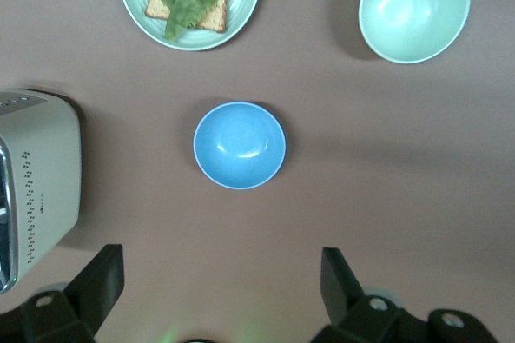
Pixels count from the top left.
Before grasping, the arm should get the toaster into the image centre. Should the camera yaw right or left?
left
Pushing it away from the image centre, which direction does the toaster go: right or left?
left
